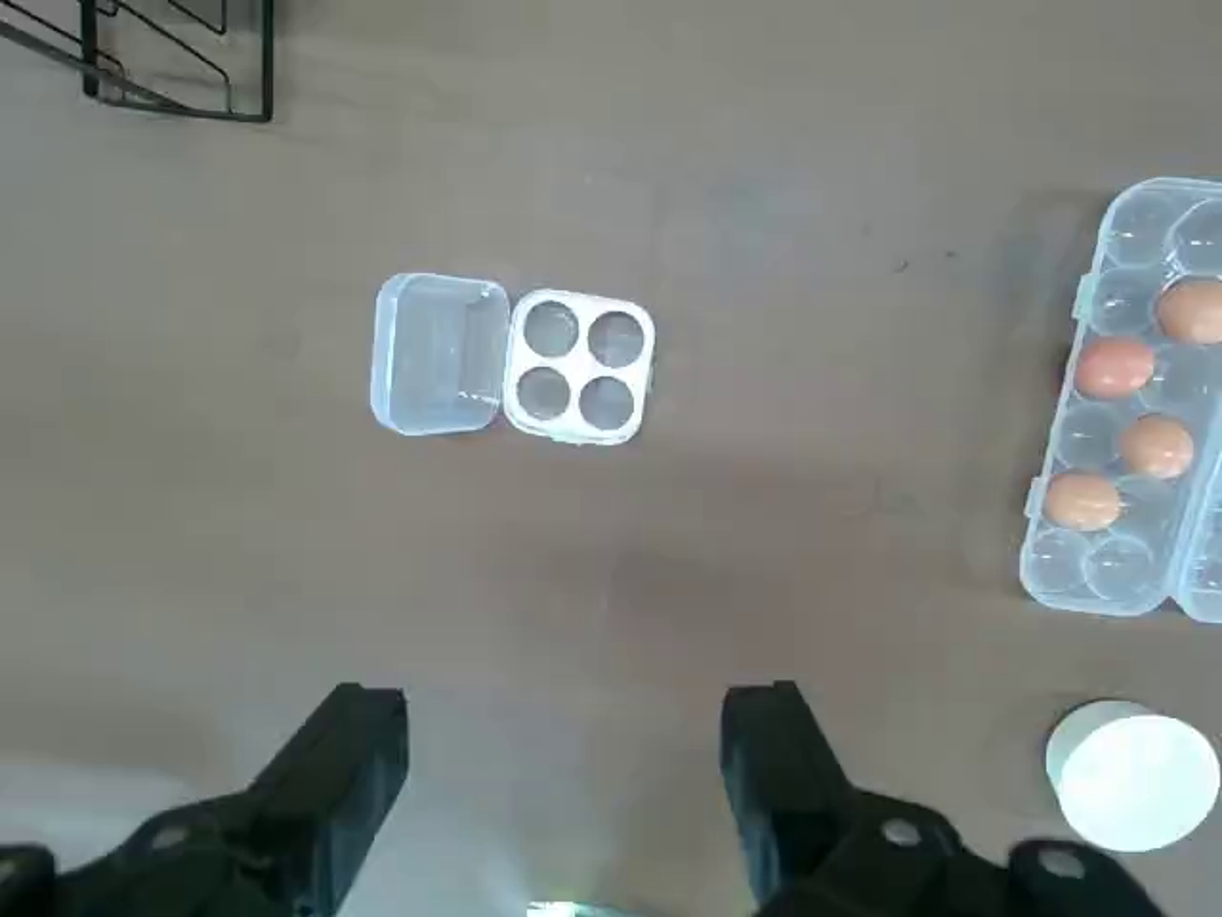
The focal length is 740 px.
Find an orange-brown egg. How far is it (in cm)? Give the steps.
Position in the image: (1190, 306)
Opposite edges: (1189, 279), (1189, 341)
Size in the image = 341 − 279 = 62 px
Real size ≈ 4.1 cm
Depth = focal length × real size / size in the image = 740 × 4.1 / 62 = 48.9 cm
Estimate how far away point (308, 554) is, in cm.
60.1
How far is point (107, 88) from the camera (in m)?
0.528
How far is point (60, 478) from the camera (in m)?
0.596
